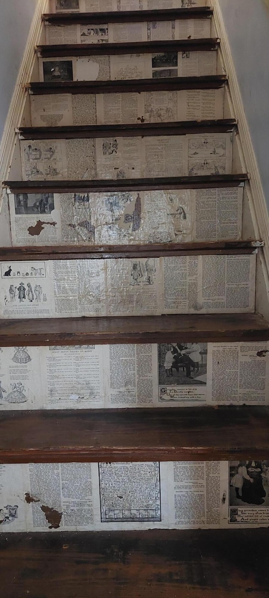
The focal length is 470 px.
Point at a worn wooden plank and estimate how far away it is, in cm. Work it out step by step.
Location: (128, 183)
Edges: (5, 185), (247, 180)
Span in pixels = √((247 − 5)² + (185 − 180)²) = 242 px
True span ≈ 87.0 cm
Depth = focal length × true span ÷ span in pixels = 470 × 87.0 ÷ 242 = 169.0 cm
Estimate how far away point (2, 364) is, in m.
1.436
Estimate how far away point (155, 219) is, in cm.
170.4
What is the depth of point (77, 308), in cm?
158.1
